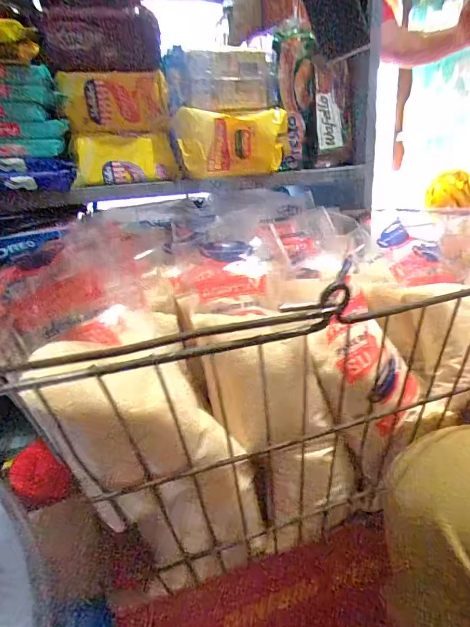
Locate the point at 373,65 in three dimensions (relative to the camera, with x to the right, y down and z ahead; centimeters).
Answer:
(12.4, -22.2, 35.0)

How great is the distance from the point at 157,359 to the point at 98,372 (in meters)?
0.024

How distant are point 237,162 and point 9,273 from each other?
0.937ft

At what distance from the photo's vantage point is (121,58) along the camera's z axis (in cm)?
41.5

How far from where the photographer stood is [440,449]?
0.252 meters

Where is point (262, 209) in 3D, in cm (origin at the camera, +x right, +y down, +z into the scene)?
(3.5, -13.1, 49.4)

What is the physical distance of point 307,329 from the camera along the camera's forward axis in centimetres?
18.0

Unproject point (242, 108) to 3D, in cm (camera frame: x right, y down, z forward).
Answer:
(0.8, -23.8, 45.4)

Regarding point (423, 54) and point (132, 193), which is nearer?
point (132, 193)

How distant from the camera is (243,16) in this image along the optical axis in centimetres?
32.7

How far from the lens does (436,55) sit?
1021 millimetres

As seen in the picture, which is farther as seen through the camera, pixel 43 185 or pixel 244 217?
pixel 244 217

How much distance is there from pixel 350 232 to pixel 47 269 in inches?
12.76

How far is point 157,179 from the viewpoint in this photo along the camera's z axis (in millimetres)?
457

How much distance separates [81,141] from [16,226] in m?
0.115

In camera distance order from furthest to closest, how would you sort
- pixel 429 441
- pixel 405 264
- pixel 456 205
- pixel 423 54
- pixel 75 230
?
pixel 456 205, pixel 423 54, pixel 75 230, pixel 405 264, pixel 429 441

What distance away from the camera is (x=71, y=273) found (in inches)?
17.17

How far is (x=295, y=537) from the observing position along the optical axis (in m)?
0.279

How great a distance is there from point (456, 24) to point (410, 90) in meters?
1.336

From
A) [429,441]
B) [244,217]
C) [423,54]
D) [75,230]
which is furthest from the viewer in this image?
[423,54]

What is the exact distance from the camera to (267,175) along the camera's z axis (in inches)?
19.27

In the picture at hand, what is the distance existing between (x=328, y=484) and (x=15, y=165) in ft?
1.364

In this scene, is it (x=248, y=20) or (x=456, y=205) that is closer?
(x=248, y=20)
